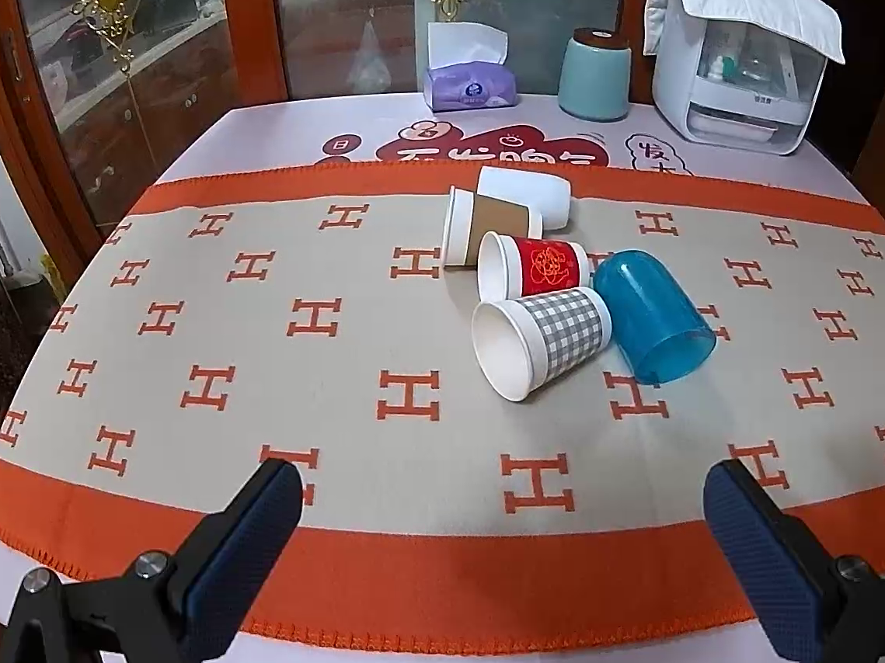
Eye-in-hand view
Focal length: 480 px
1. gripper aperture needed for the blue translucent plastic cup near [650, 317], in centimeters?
The blue translucent plastic cup near [650, 317]: about 6.7 centimeters.
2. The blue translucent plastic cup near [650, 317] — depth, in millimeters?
The blue translucent plastic cup near [650, 317] sits about 339 millimeters away.
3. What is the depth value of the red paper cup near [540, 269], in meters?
Its depth is about 0.368 meters.
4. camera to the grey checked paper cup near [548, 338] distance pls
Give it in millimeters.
Its depth is about 318 millimeters.
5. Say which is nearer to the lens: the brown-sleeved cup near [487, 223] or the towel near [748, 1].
I'd say the brown-sleeved cup.
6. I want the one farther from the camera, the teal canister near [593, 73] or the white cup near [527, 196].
It would be the teal canister.
